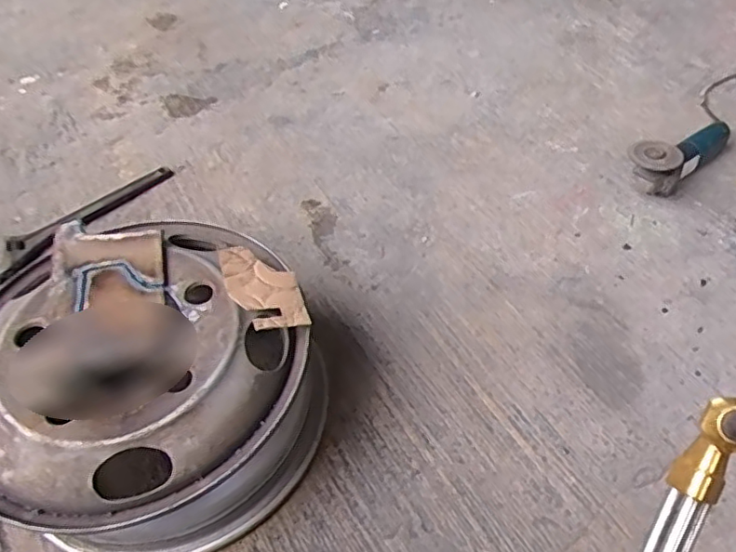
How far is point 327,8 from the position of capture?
5.603ft

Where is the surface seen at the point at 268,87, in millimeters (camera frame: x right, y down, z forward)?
(-227, -440, 1467)

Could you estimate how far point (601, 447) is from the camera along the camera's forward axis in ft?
2.594

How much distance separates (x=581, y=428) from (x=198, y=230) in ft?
2.054

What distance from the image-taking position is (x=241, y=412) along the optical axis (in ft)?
2.232

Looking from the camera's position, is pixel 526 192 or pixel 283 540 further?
pixel 526 192

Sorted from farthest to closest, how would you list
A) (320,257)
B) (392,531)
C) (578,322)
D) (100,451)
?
(320,257) → (578,322) → (392,531) → (100,451)

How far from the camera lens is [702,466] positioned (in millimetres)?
263

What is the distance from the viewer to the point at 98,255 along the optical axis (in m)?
0.809

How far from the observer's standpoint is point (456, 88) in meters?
1.405

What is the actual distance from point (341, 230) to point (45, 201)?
599 mm

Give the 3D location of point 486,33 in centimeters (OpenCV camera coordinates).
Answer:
(31.2, -62.0, 154.8)

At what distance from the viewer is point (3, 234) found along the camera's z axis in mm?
1183

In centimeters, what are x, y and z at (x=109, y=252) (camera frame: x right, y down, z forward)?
(-32.9, -2.7, 80.6)

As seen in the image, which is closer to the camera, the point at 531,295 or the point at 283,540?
the point at 283,540

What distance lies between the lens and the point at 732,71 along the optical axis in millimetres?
1384

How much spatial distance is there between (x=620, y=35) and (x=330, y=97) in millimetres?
771

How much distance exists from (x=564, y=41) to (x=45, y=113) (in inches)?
49.65

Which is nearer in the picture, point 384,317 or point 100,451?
point 100,451

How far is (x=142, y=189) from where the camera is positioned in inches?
49.10

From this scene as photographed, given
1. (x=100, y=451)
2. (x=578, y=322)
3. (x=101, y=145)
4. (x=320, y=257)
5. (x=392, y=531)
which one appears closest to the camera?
(x=100, y=451)

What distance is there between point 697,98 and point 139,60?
4.451 ft

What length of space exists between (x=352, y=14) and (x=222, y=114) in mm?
532
